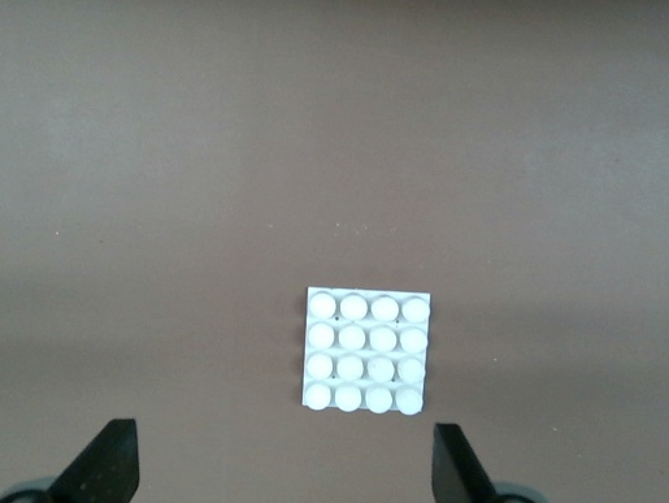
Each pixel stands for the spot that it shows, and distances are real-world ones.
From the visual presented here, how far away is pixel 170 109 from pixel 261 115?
9.3 cm

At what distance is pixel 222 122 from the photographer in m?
0.510

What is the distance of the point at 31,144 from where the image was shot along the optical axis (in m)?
0.511

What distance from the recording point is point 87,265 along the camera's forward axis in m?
0.522

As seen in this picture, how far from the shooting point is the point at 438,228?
0.522m

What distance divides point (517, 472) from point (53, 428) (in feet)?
1.658

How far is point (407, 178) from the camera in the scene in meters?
0.517

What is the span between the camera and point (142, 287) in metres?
0.524

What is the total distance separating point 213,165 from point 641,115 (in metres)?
0.438

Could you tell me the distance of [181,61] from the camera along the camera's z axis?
50.5 centimetres

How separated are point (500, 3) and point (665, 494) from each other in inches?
21.55

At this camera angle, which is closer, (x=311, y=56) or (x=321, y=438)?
(x=311, y=56)

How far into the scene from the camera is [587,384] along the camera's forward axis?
0.537 metres

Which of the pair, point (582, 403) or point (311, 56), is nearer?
point (311, 56)

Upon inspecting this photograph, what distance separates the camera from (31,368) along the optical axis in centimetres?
53.1

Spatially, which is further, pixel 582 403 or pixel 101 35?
pixel 582 403

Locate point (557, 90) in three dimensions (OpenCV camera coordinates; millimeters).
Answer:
(225, -163, 510)

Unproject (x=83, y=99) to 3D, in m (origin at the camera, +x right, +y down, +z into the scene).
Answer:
(-0.258, -0.156, 0.507)

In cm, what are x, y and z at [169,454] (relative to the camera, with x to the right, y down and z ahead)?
(-17.9, 22.0, 54.0)

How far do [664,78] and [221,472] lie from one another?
0.617 metres

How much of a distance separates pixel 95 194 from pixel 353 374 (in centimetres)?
32.7
